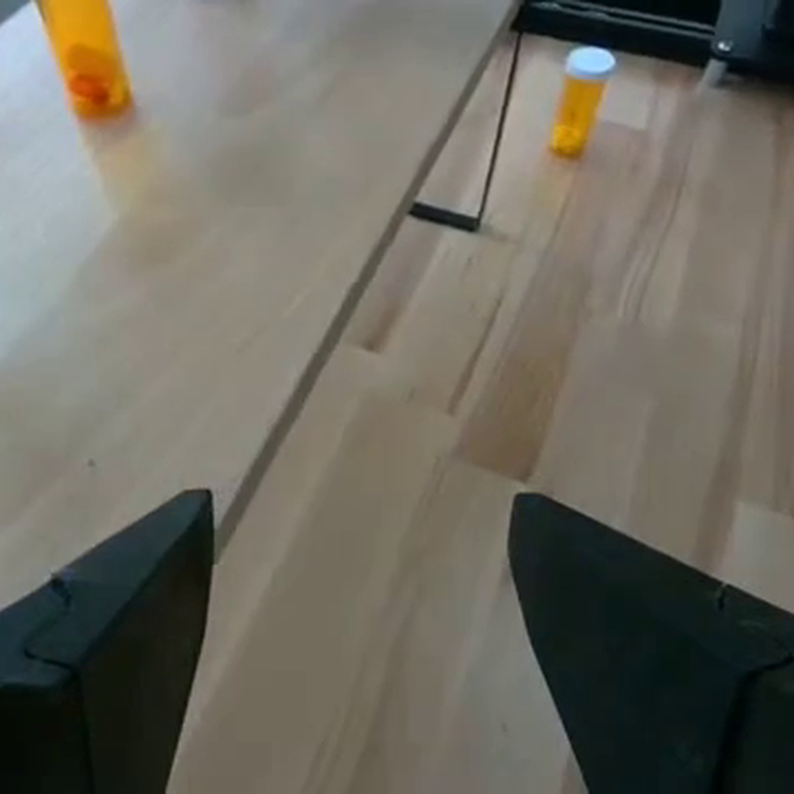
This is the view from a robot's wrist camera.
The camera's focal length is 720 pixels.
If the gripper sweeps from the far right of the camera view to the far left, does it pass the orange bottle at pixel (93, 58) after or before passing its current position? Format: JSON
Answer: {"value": "after"}
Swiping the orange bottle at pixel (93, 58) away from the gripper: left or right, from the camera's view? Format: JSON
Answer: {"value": "left"}
